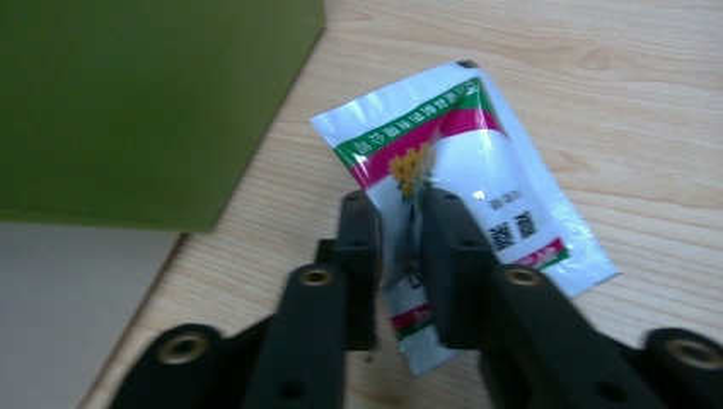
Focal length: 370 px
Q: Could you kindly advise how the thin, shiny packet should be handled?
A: Grip gently to avoid tearing it
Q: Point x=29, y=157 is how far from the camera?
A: 6.8 centimeters.
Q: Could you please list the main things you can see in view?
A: Printed sachet, green box-like object, black gripper, wooden surface
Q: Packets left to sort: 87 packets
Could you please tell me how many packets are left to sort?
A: There are 87 packets left to sort.
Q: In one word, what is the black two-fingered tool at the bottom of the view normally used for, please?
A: Gripping
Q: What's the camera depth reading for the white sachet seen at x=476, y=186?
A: 9.5 centimeters.
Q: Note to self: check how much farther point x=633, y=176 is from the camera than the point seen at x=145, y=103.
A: 3.9 centimeters.
